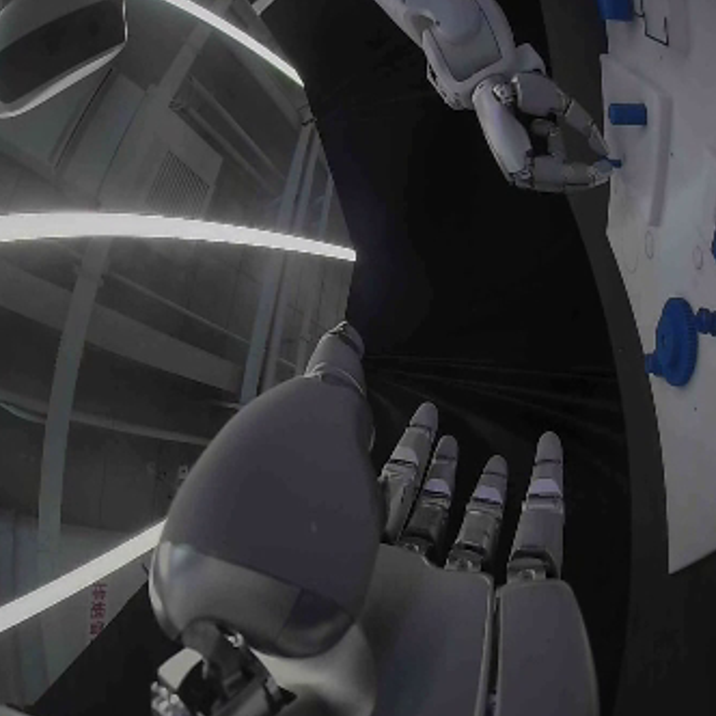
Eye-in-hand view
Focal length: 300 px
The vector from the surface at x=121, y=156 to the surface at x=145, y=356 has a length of 1.3 meters.
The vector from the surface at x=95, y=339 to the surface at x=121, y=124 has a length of 1.4 meters.
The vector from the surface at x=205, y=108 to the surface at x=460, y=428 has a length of 2.9 meters.
